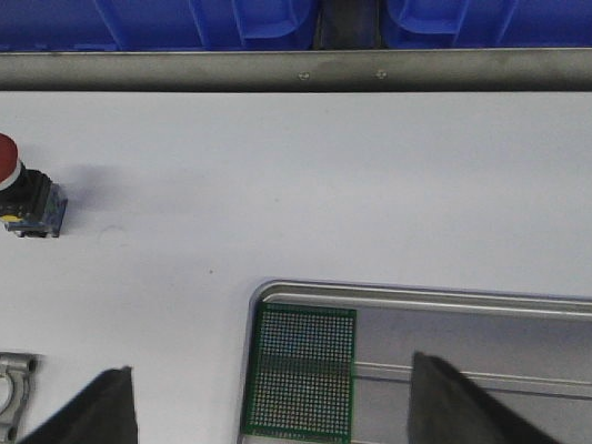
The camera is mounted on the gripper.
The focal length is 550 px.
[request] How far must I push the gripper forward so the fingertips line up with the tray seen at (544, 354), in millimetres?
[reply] 176
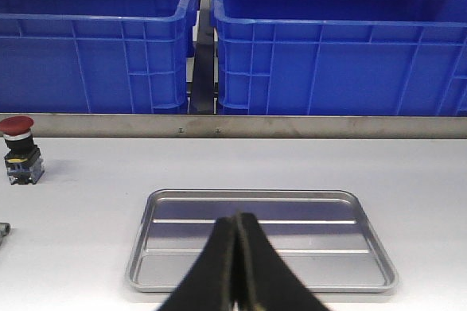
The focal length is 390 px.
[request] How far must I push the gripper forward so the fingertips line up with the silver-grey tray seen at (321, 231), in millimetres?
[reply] 250
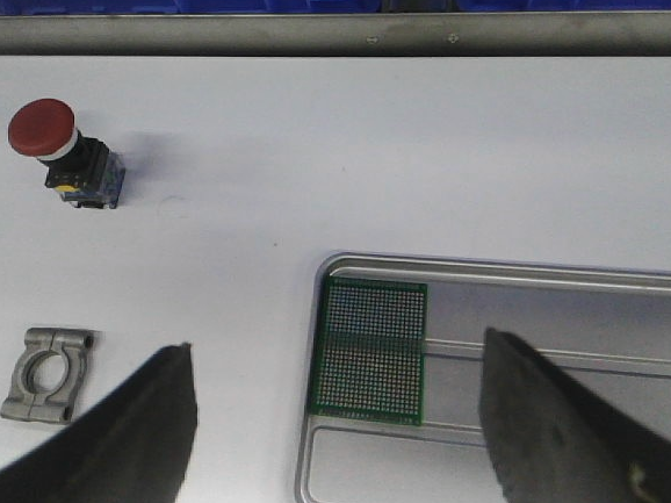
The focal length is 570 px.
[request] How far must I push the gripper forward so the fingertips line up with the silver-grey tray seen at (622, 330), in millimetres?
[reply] 176
